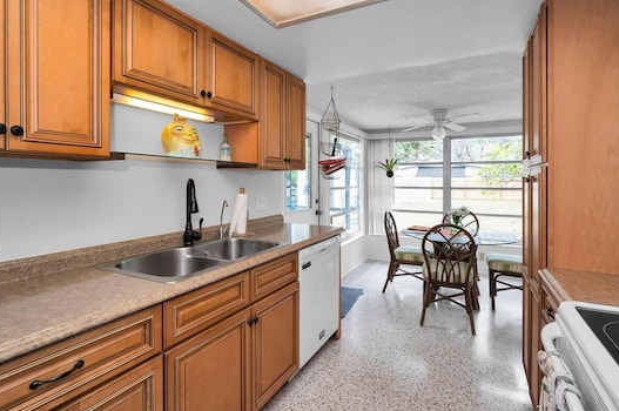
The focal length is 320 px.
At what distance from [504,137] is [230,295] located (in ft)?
15.6

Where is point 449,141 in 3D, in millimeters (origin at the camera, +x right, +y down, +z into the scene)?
(2235, -1022, 5012)

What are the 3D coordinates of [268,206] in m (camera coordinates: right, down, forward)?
(-0.37, 0.00, 2.96)

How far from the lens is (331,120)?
3.33 meters

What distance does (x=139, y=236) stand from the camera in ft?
5.96

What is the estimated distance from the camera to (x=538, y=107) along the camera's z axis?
5.25 ft

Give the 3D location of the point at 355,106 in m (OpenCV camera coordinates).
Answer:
(0.57, -1.22, 3.90)

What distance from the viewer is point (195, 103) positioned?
1.80 meters

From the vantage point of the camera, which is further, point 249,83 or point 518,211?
point 518,211

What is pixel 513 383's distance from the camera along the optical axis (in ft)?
6.84

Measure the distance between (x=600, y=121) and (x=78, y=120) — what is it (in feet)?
7.32

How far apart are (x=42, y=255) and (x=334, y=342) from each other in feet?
6.83

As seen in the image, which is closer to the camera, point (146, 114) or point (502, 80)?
point (146, 114)

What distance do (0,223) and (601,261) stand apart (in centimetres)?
256

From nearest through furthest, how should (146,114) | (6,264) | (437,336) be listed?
(6,264)
(146,114)
(437,336)

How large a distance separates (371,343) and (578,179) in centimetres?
192

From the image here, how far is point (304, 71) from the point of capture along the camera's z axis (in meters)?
2.60

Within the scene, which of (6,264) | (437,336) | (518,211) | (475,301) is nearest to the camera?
(6,264)

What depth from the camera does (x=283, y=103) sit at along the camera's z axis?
255 cm

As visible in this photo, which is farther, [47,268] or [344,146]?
[344,146]

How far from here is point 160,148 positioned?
6.37 ft

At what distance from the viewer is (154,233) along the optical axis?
1.90m

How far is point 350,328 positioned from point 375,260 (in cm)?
277
